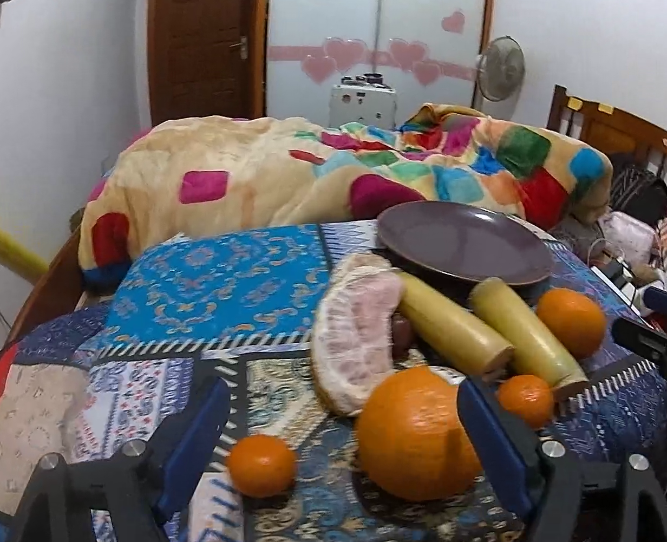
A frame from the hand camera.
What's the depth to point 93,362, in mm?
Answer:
Close to 206 mm.
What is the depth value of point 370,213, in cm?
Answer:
The camera is 54.5 cm from point 370,213.
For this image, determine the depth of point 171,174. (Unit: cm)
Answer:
58.6 cm, roughly.
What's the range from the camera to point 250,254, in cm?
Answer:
About 32.8 cm.
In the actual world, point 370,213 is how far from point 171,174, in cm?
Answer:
Around 39.6 cm.
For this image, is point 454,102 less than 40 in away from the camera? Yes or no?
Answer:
no
